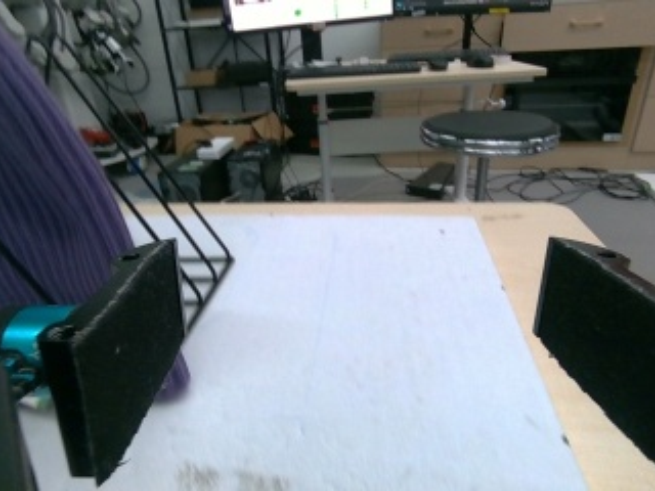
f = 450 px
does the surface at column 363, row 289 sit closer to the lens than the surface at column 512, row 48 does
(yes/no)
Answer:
Yes.
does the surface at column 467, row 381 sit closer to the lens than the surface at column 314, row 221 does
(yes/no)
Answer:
Yes.
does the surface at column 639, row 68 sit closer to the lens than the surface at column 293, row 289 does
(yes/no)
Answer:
No.
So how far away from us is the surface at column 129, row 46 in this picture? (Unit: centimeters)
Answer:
288.1
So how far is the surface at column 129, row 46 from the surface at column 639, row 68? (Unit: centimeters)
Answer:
293.6
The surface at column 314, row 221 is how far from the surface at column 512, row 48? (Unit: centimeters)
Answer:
216.7
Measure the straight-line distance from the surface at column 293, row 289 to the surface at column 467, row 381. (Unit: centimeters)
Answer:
13.9
